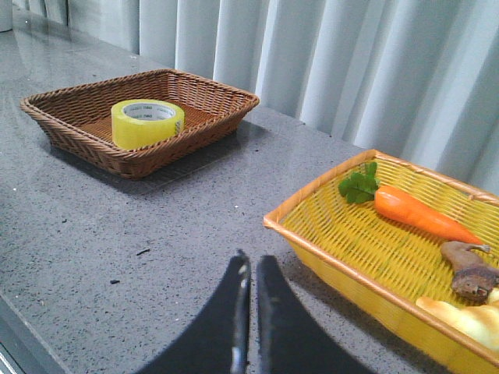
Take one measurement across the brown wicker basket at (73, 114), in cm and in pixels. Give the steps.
Actual span ≈ 33.8 cm
Opposite edges: (51, 143), (258, 102)
Apparent span = √((258 − 51)² + (143 − 102)²) = 211 px
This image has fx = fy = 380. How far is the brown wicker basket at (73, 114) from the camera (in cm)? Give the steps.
Depth = focal length × actual span / apparent span = 380 × 33.8 / 211 = 60.9 cm
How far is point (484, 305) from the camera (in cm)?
37.1
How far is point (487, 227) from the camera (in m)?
0.49
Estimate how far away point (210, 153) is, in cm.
64.1
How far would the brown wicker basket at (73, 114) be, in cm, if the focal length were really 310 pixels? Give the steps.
Depth = focal length × actual span / apparent span = 310 × 33.8 / 211 = 49.7 cm
